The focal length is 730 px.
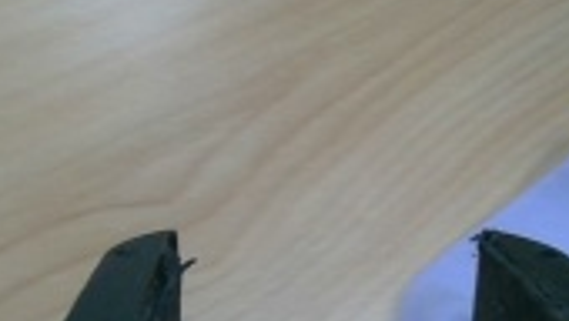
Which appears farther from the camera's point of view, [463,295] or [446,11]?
[446,11]

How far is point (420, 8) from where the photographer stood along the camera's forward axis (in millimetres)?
277

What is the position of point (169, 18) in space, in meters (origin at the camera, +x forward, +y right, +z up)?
(0.258, -0.040, 0.049)

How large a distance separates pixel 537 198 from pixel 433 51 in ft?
0.23

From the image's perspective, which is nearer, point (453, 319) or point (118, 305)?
point (118, 305)

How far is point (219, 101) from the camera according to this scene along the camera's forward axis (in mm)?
235

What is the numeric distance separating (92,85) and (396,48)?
0.10m

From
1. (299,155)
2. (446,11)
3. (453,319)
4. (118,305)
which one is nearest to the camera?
(118,305)

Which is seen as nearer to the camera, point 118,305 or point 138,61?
point 118,305

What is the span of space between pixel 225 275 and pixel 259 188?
0.03 metres

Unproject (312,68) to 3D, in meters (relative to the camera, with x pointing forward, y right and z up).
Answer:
(0.250, 0.009, 0.030)

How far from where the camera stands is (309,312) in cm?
19.0

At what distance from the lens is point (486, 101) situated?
249 millimetres

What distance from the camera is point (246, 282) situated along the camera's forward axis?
0.635 ft

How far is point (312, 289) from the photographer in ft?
0.64

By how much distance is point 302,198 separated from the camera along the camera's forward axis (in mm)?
214

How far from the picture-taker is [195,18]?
0.26 m

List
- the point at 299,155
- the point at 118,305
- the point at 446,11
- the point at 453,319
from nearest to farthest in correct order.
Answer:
the point at 118,305
the point at 453,319
the point at 299,155
the point at 446,11

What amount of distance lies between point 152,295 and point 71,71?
0.541ft

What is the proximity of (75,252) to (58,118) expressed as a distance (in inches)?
1.95

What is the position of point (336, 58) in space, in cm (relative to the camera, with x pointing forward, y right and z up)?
(25.5, 1.7, 3.4)

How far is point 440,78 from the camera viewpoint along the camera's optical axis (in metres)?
0.25
